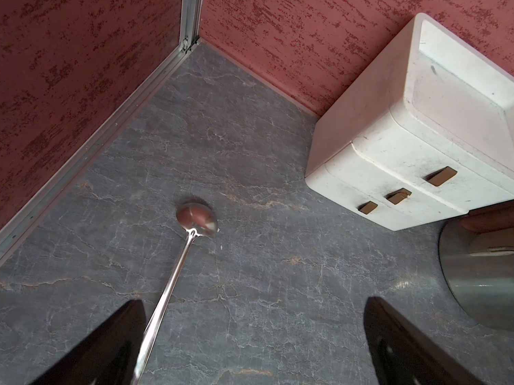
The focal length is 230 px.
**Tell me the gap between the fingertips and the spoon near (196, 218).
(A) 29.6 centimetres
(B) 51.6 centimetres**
A

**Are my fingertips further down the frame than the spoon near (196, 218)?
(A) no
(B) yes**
B

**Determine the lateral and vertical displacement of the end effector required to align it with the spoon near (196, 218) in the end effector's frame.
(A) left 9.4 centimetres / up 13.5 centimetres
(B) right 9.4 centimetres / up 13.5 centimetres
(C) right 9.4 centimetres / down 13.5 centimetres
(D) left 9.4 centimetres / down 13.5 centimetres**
D

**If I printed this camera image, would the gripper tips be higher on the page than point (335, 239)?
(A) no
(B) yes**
A

